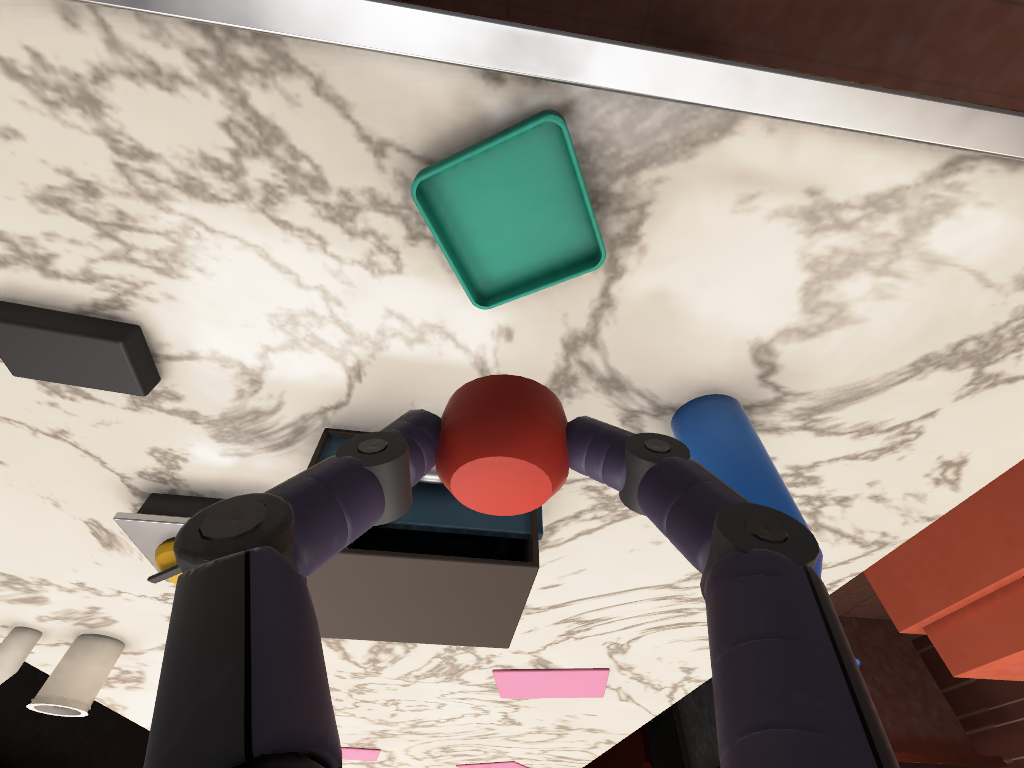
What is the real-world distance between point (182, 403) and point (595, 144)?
1.252 ft

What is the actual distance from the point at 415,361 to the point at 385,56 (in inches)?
7.55

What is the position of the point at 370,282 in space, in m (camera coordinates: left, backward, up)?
(0.095, -0.300, 0.068)

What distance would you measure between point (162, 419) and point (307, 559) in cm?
40.4

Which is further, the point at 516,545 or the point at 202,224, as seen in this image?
the point at 516,545

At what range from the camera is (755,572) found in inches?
2.96

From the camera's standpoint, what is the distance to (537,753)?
4.543 feet

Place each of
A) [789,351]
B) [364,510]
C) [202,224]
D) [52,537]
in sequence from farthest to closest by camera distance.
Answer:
[52,537] → [789,351] → [202,224] → [364,510]

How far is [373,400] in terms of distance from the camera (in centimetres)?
37.3

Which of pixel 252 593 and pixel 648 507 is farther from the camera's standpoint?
pixel 648 507

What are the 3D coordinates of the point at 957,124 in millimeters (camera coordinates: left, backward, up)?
(-226, -226, 132)

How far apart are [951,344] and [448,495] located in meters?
0.398

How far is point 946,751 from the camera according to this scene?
239.4 cm

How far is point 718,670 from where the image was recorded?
66 mm

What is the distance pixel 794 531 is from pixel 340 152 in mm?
270

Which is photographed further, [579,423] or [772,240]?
[772,240]

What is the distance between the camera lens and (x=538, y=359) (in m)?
0.343

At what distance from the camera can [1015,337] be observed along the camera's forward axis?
32.5 centimetres

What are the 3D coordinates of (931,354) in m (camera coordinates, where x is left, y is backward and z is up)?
(-0.316, -0.336, 0.022)

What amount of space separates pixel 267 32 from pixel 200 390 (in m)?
0.275

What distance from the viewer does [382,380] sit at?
358 mm

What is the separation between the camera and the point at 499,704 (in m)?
1.008

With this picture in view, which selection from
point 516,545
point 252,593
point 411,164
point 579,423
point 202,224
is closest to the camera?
point 252,593
